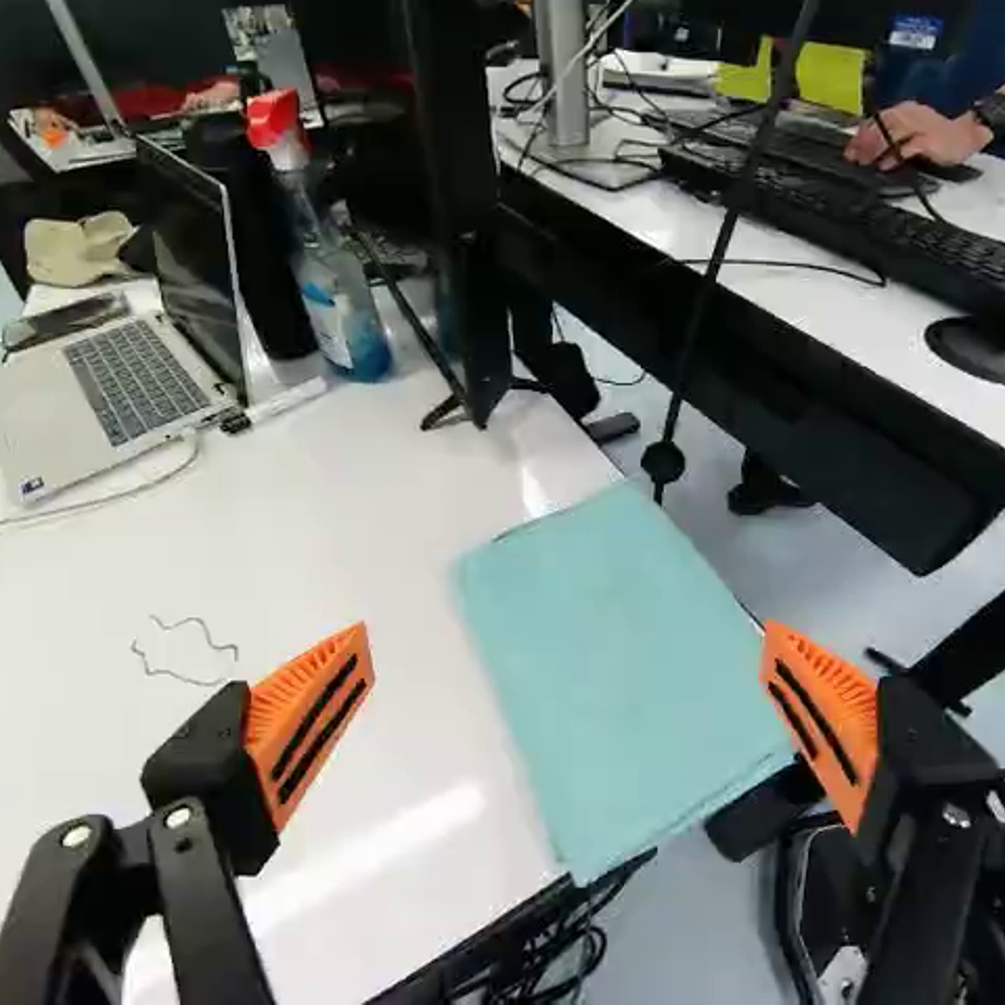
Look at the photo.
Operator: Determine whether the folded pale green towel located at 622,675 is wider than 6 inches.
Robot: Yes
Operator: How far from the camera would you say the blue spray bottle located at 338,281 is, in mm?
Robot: I'd estimate 525 millimetres.
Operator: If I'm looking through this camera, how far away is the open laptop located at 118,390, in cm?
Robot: Approximately 56.7 centimetres.
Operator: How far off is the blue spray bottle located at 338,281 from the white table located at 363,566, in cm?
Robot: That's roughly 31.6 centimetres.
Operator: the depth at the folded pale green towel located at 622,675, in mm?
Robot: The depth is 343 millimetres.
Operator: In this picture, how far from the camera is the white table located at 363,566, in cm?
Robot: Estimated at 42.0 centimetres.
